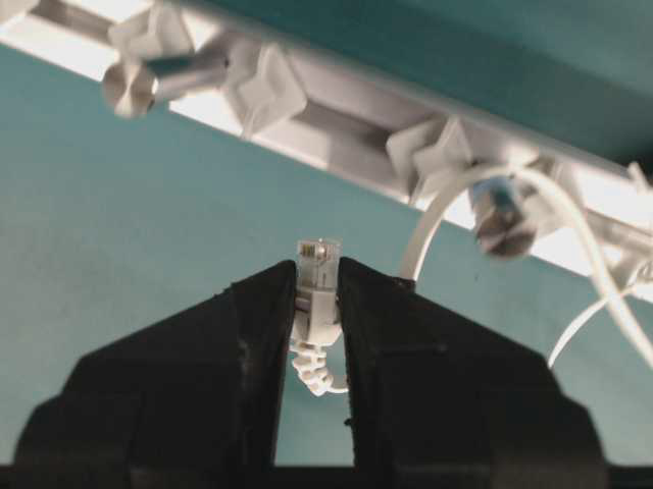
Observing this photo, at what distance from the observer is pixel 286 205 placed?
22.7cm

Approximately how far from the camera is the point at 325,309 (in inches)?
6.25

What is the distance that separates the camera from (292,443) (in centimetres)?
25.6

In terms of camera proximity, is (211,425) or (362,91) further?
(362,91)

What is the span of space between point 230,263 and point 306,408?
0.205 feet

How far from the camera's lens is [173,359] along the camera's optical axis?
8.5 centimetres

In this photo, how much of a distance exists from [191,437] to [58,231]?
19.4 centimetres

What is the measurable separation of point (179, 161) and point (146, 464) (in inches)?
6.81

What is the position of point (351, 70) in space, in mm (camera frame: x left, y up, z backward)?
(-8, 50, -182)

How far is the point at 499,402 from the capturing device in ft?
0.255

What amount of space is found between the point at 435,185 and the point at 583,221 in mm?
40

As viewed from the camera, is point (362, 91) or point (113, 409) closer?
point (113, 409)

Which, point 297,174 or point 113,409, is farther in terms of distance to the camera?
point 297,174

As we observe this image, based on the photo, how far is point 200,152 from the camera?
0.743 ft

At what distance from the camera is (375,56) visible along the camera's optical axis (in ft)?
0.677

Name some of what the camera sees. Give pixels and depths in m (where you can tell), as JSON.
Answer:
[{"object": "small white plug", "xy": [317, 267], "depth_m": 0.159}, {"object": "cable", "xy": [435, 219]}, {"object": "round silver post", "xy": [502, 215], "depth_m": 0.135}, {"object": "pale star-shaped pin", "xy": [439, 154], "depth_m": 0.177}]

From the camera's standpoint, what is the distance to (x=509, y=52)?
7.89 inches

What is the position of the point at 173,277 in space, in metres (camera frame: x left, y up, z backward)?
(0.054, -0.009, -0.242)
